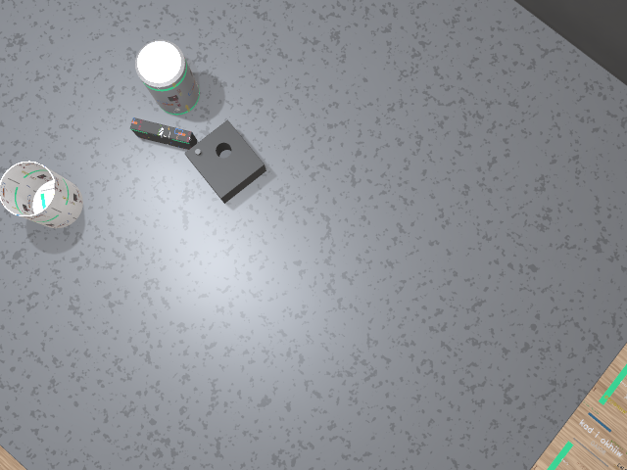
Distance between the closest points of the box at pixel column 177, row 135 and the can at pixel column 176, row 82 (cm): 2.9 centimeters
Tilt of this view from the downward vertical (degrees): 8 deg
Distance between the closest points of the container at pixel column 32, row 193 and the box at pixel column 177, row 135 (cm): 11.5 centimeters
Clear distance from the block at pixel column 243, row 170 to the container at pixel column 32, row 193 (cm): 16.5 centimeters
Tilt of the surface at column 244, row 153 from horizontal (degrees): 0 deg
